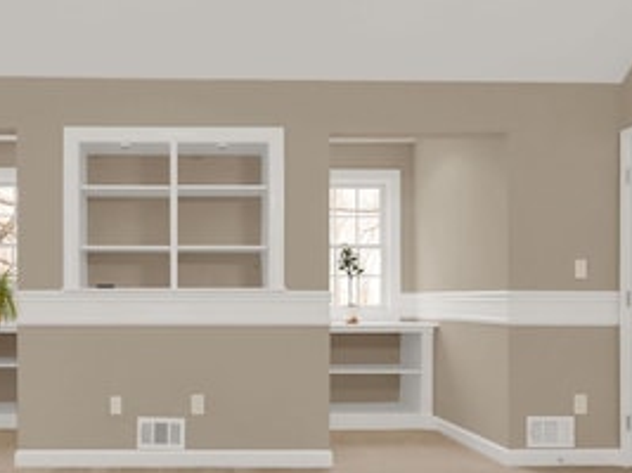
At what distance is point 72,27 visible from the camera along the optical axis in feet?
14.7

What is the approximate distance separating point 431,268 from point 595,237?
1.39 metres

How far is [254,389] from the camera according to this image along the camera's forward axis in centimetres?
476

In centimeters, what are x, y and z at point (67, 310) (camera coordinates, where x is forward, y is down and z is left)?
(459, 46, 155)

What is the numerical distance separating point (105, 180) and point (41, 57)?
3.48 feet

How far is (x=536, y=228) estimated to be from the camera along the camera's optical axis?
5207 mm

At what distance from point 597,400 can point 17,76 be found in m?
4.18

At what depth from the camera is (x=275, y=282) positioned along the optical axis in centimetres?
485

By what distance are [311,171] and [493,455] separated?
86.2 inches

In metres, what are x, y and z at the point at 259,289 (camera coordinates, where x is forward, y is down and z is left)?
(4.83, 0.34, 0.37)

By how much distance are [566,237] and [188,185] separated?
8.00ft

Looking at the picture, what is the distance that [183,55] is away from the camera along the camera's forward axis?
472 cm

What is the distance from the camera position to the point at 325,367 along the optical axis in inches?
191

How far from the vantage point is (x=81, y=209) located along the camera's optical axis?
472 cm

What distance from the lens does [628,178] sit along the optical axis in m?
5.20

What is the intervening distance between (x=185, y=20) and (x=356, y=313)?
9.65 ft

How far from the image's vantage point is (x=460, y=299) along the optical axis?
5.83m

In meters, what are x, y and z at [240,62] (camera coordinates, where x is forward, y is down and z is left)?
(4.81, -1.06, 0.49)
